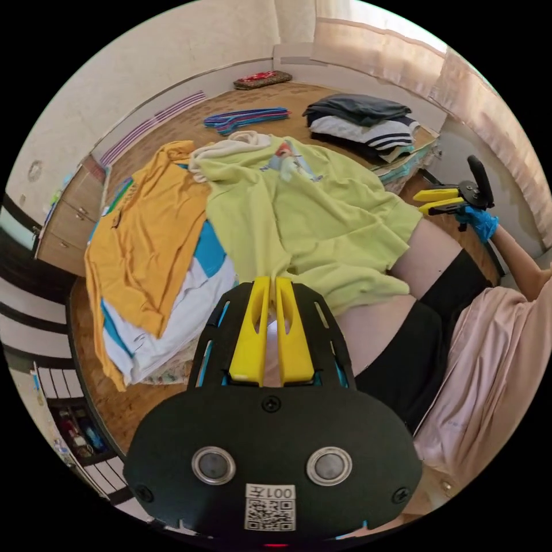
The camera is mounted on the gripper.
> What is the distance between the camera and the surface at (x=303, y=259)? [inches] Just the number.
12.4
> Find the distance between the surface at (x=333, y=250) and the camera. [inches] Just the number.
12.0
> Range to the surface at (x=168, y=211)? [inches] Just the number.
14.8
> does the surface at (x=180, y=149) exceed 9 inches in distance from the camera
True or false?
True
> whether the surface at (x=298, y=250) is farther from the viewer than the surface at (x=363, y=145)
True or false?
False
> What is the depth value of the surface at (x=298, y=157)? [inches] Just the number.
15.9
